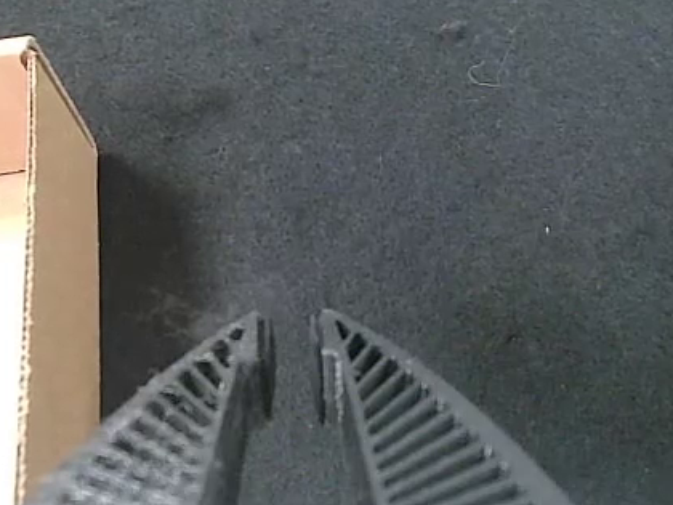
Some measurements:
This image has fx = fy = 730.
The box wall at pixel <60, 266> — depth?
18.3 cm.
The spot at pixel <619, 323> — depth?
19.8 cm.
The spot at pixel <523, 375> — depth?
19.4 cm.
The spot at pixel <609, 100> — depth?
23.3 cm.
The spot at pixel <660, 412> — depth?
18.7 cm.
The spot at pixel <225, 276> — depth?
21.6 cm.
